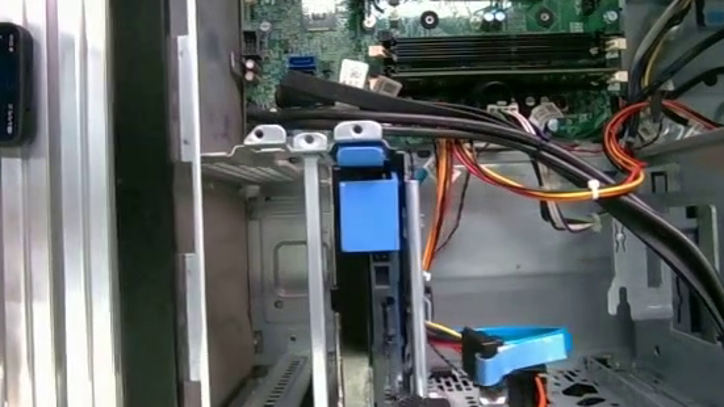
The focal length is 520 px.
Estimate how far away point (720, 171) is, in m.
0.25
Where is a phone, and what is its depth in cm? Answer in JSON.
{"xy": [1, 43], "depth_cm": 33.2}
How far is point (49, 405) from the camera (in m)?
0.34
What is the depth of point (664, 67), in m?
0.34
